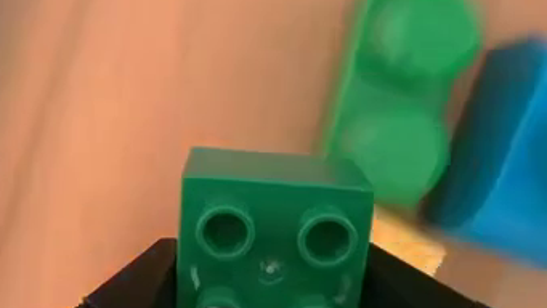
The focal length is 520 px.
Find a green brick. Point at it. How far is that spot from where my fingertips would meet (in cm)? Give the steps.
Where the fingertips would meet: at (259, 255), depth ~ 11.0 cm
Green brick: at (276, 207), depth ~ 8.2 cm
Forward = object depth - fingertip depth = 8.2 - 11.0 = -2.8 cm
Right of the fingertips ~ 0.0 cm
Down from the fingertips ~ -1.2 cm
Total distance = sqrt(forward**2 + right**2 + down**2) = sqrt((-2.8)**2 + 0.0**2 + (-1.2)**2) = 3.0 cm
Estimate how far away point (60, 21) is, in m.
0.173
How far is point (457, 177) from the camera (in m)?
0.149
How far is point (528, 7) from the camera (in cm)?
16.9
